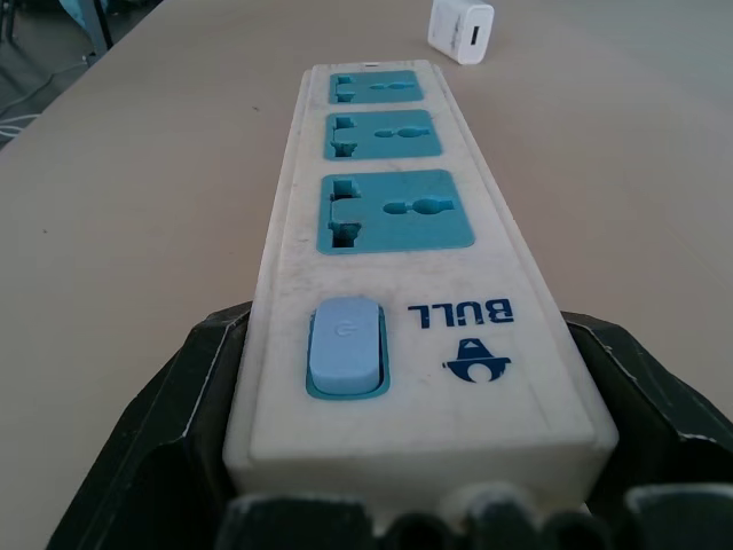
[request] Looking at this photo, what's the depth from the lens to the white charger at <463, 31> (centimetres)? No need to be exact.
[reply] 26cm
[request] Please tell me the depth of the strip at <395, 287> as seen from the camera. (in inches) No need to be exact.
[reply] 3in
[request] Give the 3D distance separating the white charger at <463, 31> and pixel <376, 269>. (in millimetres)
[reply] 234mm
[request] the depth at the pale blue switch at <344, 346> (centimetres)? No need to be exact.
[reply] 7cm
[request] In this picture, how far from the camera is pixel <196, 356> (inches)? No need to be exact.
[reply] 3in
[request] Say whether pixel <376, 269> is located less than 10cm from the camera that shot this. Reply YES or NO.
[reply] YES
